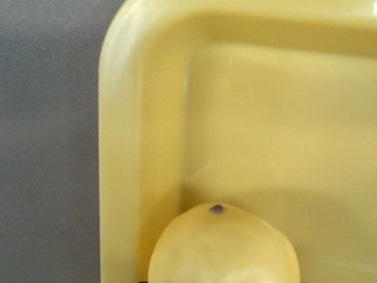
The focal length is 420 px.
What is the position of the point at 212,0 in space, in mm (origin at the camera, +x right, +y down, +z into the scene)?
(8, -46, 139)

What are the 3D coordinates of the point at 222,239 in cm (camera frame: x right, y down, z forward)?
(1.1, 3.2, 13.4)

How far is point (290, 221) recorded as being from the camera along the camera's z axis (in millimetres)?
169

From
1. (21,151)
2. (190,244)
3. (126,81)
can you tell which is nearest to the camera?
(190,244)

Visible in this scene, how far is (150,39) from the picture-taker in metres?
0.152

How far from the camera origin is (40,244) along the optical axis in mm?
195

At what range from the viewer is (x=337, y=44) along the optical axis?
14.4 centimetres

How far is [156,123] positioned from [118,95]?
0.018 m

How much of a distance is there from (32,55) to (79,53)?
19 mm

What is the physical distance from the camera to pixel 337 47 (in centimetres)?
14.6

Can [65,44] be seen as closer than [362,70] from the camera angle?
No

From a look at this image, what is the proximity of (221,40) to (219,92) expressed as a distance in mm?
19

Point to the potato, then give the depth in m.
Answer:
(222,274), 0.126 m

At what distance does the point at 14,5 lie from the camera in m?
0.173

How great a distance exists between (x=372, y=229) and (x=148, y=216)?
92 mm

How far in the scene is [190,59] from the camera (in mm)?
163

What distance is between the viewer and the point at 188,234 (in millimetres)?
138

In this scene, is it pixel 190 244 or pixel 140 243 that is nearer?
pixel 190 244
